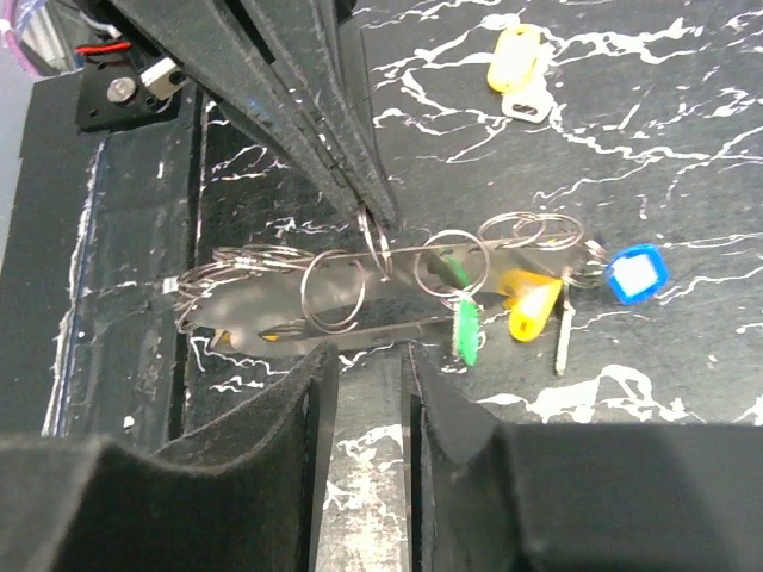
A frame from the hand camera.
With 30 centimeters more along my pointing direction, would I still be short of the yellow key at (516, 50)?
no
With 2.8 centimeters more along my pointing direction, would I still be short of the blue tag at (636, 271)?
yes
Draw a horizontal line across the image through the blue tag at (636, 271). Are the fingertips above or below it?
below
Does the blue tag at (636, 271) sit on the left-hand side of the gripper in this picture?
no
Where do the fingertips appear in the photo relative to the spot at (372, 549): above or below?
above
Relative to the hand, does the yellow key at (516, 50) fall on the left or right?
right
